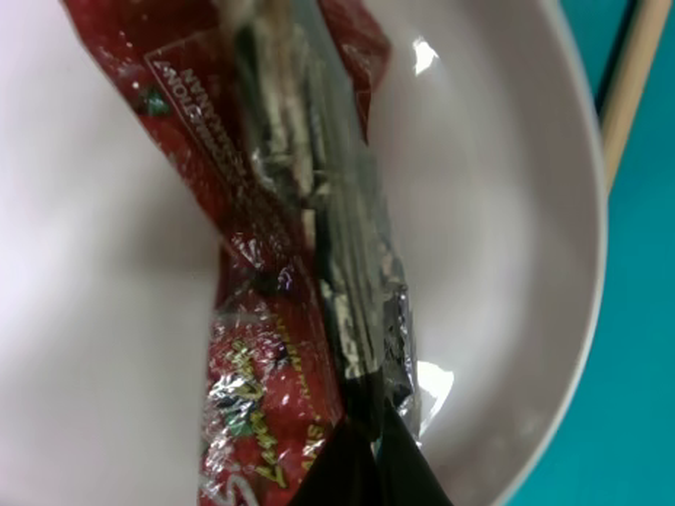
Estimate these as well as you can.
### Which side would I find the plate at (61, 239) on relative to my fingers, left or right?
left

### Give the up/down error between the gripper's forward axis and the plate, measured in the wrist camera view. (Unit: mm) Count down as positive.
-32

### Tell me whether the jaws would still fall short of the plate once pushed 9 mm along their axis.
yes

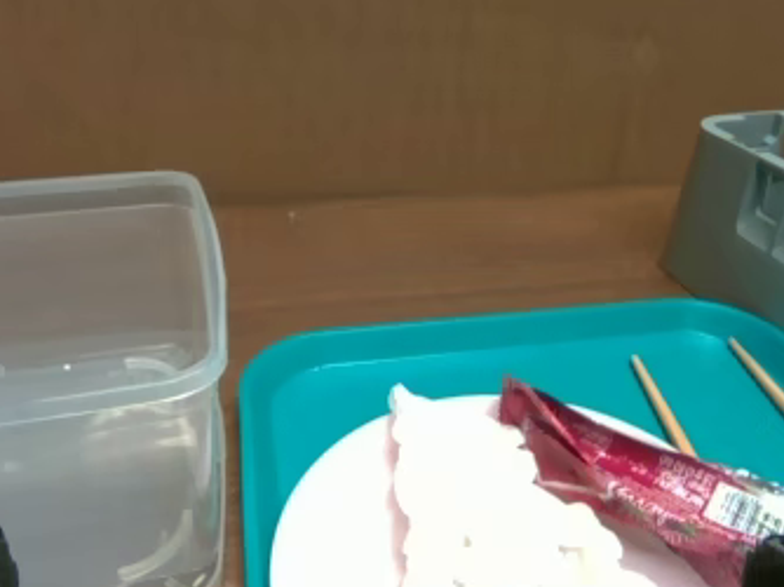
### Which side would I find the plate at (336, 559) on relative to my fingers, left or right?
left

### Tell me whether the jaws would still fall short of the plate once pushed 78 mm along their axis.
yes

